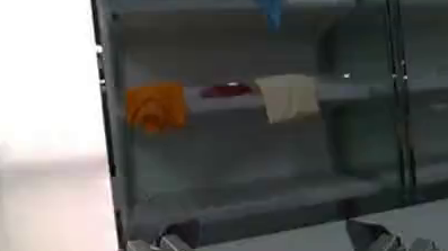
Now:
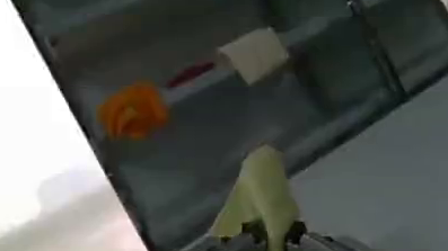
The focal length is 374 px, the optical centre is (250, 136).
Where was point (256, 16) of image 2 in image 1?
[314, 58]
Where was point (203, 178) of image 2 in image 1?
[201, 185]
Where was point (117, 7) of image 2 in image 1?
[182, 9]
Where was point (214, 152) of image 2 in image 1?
[221, 166]
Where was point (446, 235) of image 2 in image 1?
out of view
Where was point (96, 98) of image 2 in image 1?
[137, 77]
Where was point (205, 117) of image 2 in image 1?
[226, 131]
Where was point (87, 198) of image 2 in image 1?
[96, 159]
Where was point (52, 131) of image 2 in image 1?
[91, 89]
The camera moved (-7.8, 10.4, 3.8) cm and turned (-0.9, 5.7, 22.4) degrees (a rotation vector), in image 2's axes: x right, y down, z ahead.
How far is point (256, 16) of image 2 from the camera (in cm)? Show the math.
Match in image 1: (314, 58)
Lens distortion: small
Corrected for the turn = (314, 58) rotated by (0.9, -5.7, -22.4) degrees = (242, 41)
Parallax in y = 41 − 16 = 25 px
Pixels from centre = 41 − 136 = -95 px
Depth = (focal length × move down − pixels from centre × move ahead) ÷ parallax = (374 × 10.4 − (-95) × 3.8) ÷ 25 = (3889.6 − (-361)) ÷ 25 = 4250.6 ÷ 25 = 170.0 cm
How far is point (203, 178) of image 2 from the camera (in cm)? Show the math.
Match in image 1: (201, 185)
Lens distortion: small
Corrected for the turn = (201, 185) rotated by (0.9, -5.7, -22.4) degrees = (185, 202)
Parallax in y = 202 − 178 = 24 px
Pixels from centre = 202 − 136 = 66 px
Depth = (focal length × move down − pixels from centre × move ahead) ÷ parallax = (374 × 10.4 − 66 × 3.8) ÷ 24 = (3889.6 − 250.8) ÷ 24 = 3638.8 ÷ 24 = 151.6 cm
